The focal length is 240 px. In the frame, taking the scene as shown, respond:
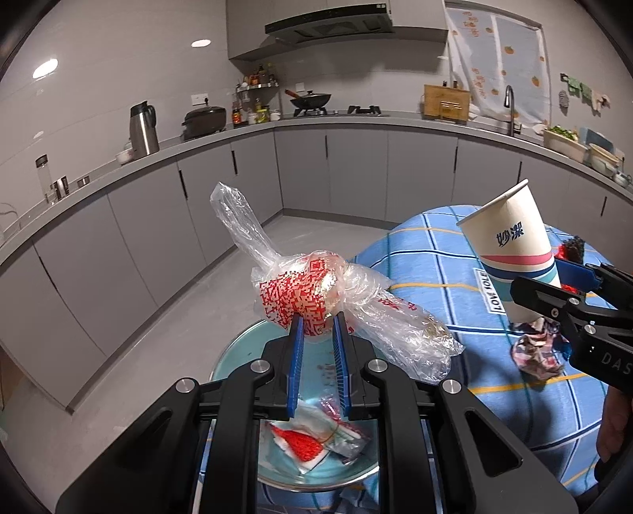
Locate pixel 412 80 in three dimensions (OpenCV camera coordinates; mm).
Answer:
(751, -1405, 1423)

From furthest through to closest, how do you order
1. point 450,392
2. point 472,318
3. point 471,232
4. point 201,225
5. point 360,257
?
point 201,225 → point 360,257 → point 472,318 → point 471,232 → point 450,392

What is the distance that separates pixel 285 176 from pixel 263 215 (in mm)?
342

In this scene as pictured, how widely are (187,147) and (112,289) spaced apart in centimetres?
75.7

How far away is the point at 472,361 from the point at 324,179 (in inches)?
63.58

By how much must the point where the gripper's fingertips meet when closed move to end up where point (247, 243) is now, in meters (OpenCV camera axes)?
(-0.043, -0.045, 0.016)

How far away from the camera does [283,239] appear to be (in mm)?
1683

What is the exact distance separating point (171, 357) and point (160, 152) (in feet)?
3.029

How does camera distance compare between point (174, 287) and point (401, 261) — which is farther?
point (174, 287)

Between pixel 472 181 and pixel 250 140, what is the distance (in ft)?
4.669

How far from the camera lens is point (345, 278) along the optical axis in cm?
13.5

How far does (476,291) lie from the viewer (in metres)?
0.285

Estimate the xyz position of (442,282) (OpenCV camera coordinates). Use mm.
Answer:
(173, 31, 307)

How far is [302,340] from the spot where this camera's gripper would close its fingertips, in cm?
2.7

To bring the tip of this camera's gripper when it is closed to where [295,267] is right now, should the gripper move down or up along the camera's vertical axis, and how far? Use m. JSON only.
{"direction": "up", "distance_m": 0.030}

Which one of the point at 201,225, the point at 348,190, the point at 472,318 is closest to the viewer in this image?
the point at 472,318

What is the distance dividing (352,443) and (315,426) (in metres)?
0.068

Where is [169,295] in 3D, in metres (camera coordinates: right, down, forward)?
(-0.774, 0.187, 1.110)

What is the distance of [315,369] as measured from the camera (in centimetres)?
36.4

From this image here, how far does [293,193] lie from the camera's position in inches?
72.24

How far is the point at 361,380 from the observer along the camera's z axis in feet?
0.242

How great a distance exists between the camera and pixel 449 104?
1.335 meters

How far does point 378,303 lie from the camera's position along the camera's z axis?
0.136 metres

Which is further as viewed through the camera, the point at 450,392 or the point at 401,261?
the point at 401,261

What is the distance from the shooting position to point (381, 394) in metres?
0.066

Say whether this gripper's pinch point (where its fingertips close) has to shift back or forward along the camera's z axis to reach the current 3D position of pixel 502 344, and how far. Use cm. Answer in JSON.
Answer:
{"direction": "forward", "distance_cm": 7.6}
